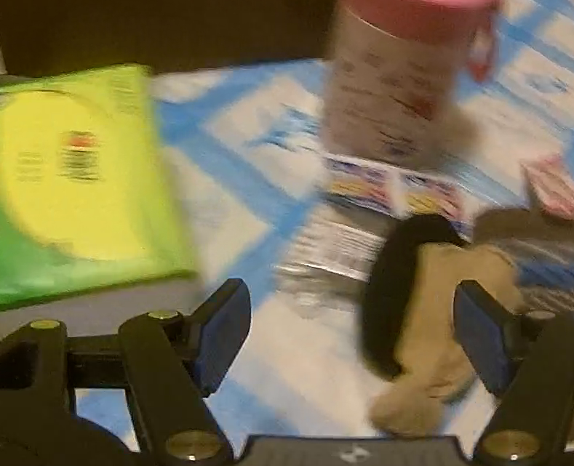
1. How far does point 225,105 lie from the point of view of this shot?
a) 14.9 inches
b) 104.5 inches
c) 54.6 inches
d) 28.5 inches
a) 14.9 inches
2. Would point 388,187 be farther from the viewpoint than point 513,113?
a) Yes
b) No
b) No
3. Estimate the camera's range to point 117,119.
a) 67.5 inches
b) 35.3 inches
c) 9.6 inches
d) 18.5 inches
c) 9.6 inches
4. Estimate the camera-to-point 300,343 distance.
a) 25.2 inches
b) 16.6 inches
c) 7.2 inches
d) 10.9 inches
d) 10.9 inches
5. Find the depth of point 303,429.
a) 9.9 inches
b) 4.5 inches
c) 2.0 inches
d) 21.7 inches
a) 9.9 inches
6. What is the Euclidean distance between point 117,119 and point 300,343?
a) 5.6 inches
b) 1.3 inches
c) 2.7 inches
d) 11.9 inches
a) 5.6 inches
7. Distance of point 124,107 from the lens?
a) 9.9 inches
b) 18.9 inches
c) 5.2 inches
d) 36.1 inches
a) 9.9 inches
